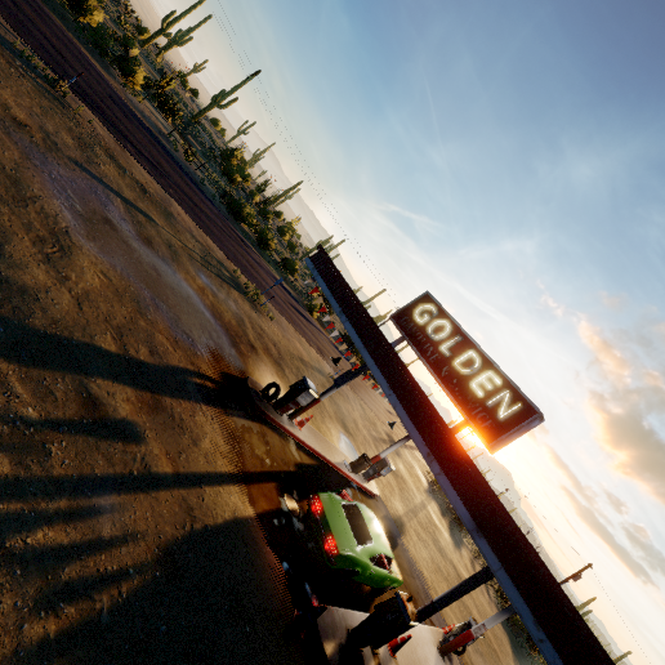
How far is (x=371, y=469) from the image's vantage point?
20492 mm

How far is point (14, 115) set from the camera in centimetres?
1077

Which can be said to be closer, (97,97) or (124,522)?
(124,522)

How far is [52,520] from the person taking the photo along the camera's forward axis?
5302 millimetres

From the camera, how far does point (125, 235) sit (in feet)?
41.2

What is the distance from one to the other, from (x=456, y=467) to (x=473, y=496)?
0.62 meters

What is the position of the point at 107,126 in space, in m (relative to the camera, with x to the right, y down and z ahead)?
(-9.32, -8.55, 16.93)

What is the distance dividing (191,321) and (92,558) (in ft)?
27.8

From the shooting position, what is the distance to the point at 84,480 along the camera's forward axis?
610cm

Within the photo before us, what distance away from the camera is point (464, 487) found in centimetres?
792

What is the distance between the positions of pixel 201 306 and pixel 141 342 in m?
5.25

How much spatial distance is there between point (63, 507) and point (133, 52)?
41.9 m

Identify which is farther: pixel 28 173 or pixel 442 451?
pixel 28 173

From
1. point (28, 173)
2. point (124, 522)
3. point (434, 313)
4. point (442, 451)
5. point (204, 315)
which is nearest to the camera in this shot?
point (124, 522)

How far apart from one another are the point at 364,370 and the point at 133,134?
1637 centimetres

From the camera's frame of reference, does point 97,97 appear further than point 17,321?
Yes

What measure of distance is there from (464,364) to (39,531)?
9875 millimetres

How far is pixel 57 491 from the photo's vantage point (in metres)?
5.60

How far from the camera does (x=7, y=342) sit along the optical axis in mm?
6307

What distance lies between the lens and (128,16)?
60.2 metres

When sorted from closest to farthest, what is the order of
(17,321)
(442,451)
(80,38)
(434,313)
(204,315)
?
(17,321) < (442,451) < (434,313) < (204,315) < (80,38)

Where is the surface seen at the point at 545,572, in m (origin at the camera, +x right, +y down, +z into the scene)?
(3.36, 3.78, 6.59)

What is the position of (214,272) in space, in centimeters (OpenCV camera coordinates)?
(-530, -272, 1855)
